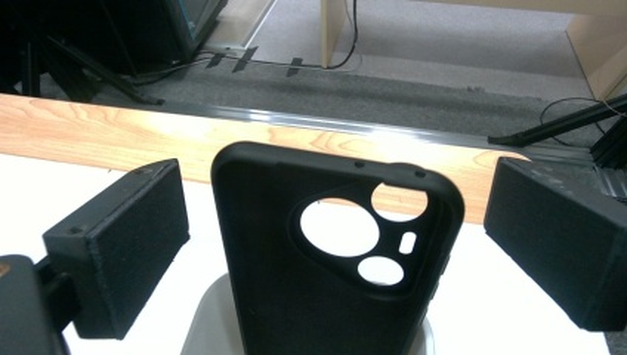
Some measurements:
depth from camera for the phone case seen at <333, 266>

0.122 m.

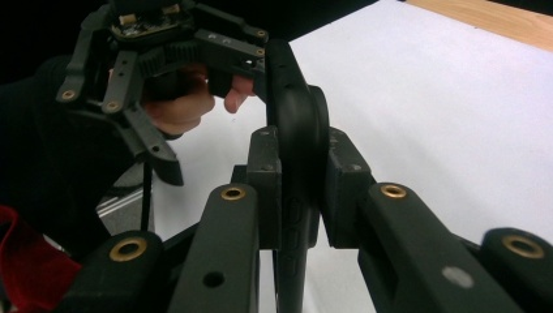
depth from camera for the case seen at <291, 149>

0.081 m.

